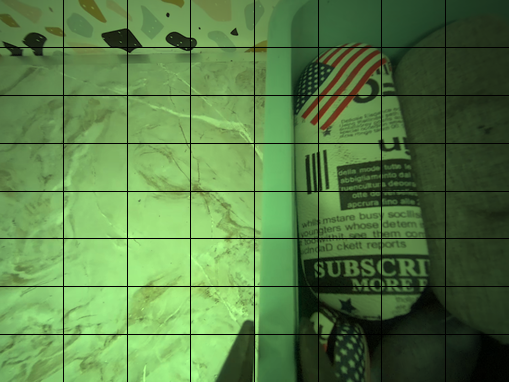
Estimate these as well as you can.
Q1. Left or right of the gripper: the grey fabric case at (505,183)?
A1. Right.

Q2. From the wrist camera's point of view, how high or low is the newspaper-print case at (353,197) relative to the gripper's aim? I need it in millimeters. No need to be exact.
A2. 40 millimetres up.

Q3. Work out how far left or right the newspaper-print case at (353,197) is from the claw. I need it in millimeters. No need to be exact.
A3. 36 millimetres to the right.

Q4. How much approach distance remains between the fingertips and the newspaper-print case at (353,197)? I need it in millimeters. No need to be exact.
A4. Around 38 millimetres.

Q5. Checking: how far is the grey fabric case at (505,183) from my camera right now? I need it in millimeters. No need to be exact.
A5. Around 96 millimetres.

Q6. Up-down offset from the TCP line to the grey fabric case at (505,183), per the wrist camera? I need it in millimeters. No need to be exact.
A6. 52 millimetres up.

